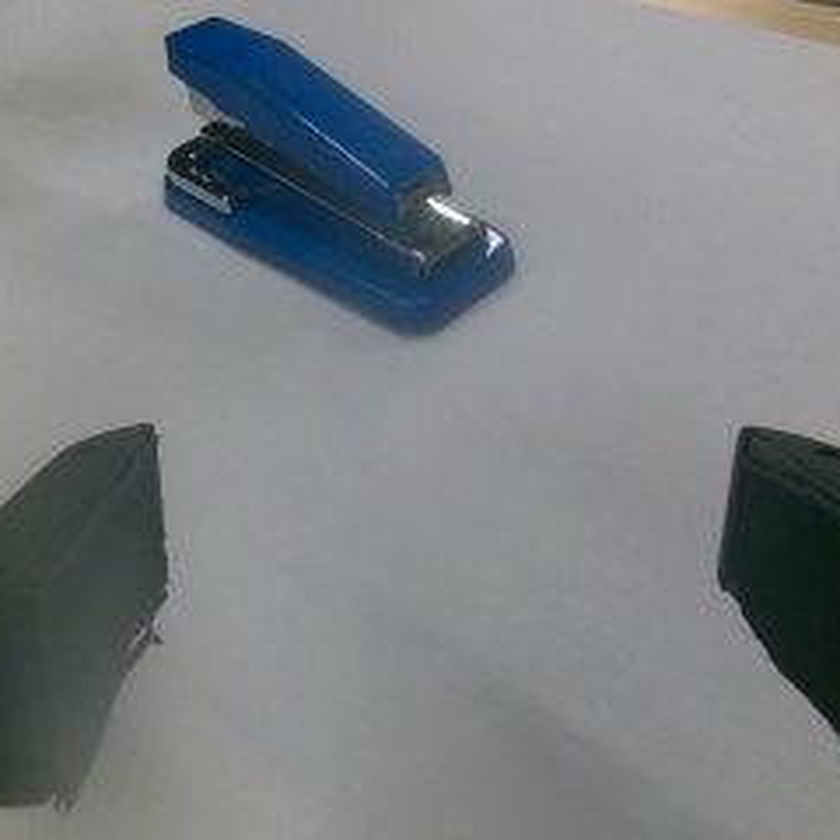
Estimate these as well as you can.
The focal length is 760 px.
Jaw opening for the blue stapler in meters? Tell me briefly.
A gripper closing on the blue stapler needs an opening of about 0.056 m.
